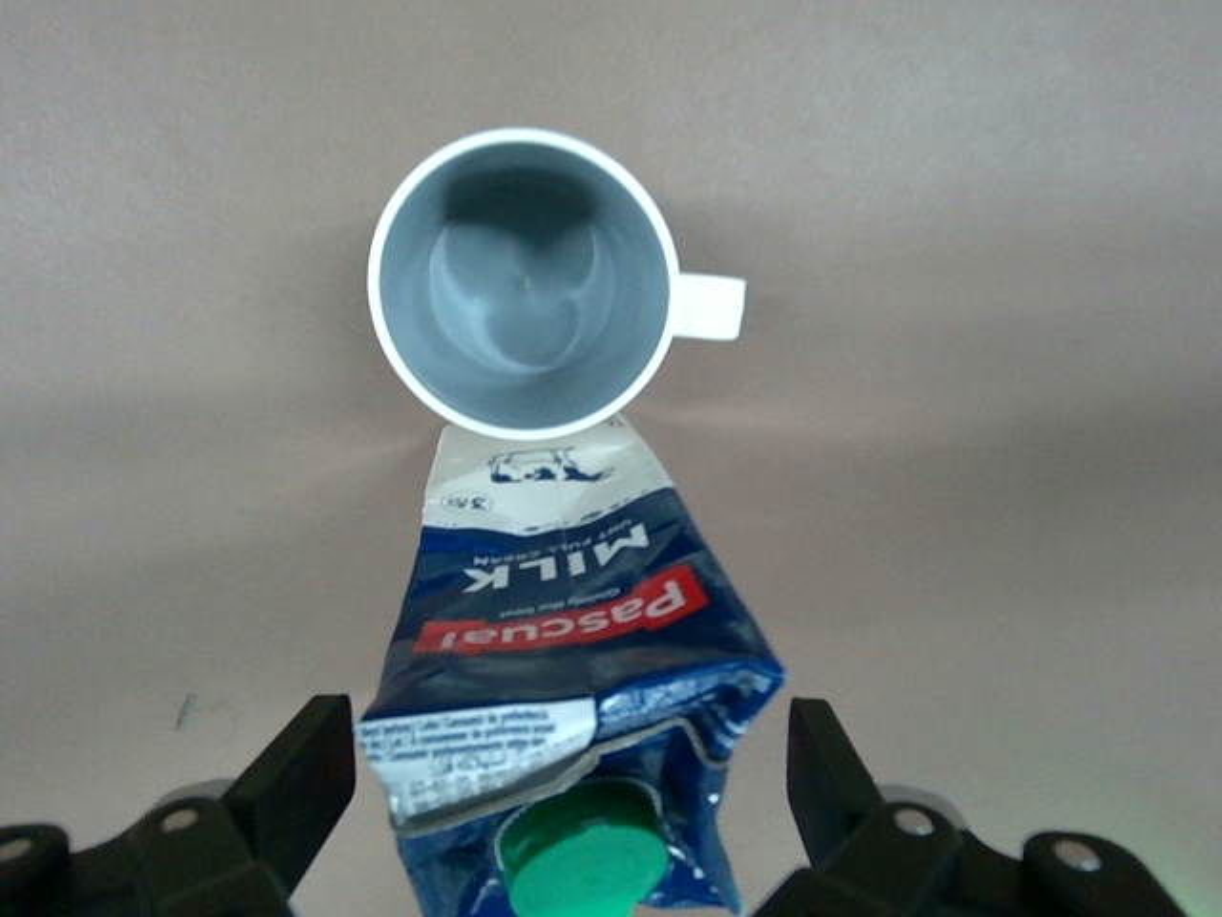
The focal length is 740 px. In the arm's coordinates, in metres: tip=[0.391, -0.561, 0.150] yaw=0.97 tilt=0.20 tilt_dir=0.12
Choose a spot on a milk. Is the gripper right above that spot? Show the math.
Milk: pixel (575, 652)
Where the gripper would land: (570, 746)
Offset right in the image ≈ 0.000 m
Offset up in the image ≈ 0.033 m
Image right, in the arm's axes = (cos(yaw), sin(yaw)) = (cos(0.97), sin(0.97)) = (0.565, 0.825)
Image up, in the arm's axes = (-sin(yaw), cos(yaw)) = (-0.825, 0.565)
Move = offset right × image right + offset up × image up = 0.000 × (0.565, 0.825) + 0.033 × (-0.825, 0.565) = (-0.027, 0.019) m
Target = tip + move = (0.391, -0.561) + (-0.027, 0.019) = (0.364, -0.542) m
Length of the move = √((-0.027)² + 0.019²) = 0.033 m
Lined up (within 0.02 m)? 0.033 ≥ 0.02, so no
